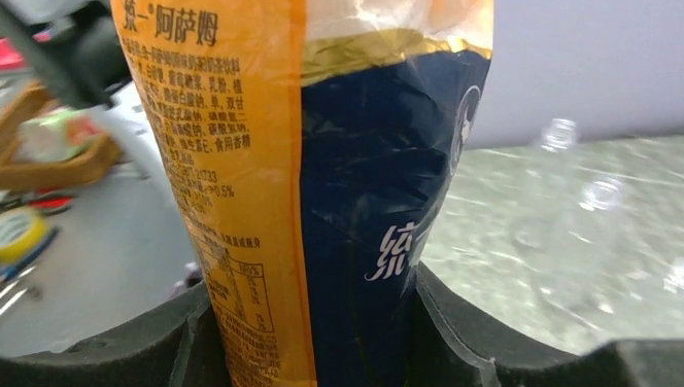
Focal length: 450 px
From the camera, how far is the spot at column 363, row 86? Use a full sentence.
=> In this image, the depth of the spot at column 363, row 86 is roughly 6.3 cm.
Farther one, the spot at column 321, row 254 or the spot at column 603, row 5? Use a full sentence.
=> Of the spot at column 321, row 254 and the spot at column 603, row 5, the more distant from the viewpoint is the spot at column 603, row 5.
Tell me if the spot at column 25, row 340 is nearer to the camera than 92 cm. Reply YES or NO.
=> YES
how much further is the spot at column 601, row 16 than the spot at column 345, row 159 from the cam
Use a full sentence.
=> The additional distance from the camera to the spot at column 601, row 16, beyond the spot at column 345, row 159, is 59.0 cm.
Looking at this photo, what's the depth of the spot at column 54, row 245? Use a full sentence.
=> Looking through the camera, the spot at column 54, row 245 is about 76.5 cm away.
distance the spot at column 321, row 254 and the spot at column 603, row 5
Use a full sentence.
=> The distance from the spot at column 321, row 254 to the spot at column 603, row 5 is 74.2 cm.
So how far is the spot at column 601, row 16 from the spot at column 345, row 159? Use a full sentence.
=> The estimated distance from the spot at column 345, row 159 to the spot at column 601, row 16 is 74.7 cm.
